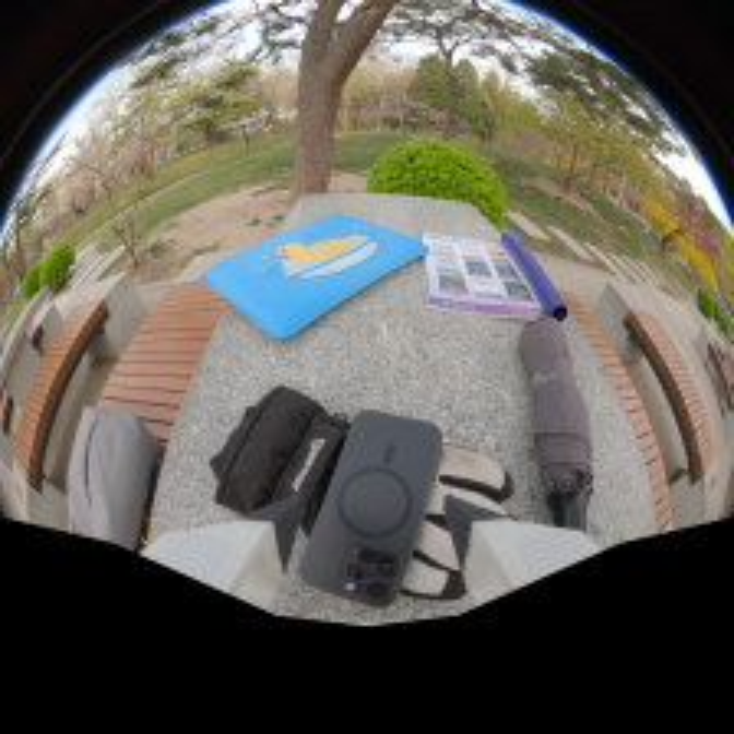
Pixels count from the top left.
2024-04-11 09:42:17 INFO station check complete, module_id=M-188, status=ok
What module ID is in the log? M-188
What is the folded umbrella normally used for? Keeping off rain or sun
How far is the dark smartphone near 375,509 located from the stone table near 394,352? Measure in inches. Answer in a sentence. The distance separating the dark smartphone near 375,509 and the stone table near 394,352 is roughly 7.5 inches.
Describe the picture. A gripper is over a grey stone table in a park, with a dark phone, a black pouch, a glove, a folded umbrella, a magazine and a blue item with a duck picture on it.
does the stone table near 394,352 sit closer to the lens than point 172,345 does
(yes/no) Yes.
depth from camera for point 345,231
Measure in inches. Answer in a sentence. Judging by eye, point 345,231 is 19.3 inches from the camera.
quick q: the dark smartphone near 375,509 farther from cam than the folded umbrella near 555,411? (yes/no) No.
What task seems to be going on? Possibly picking up or placing a phone
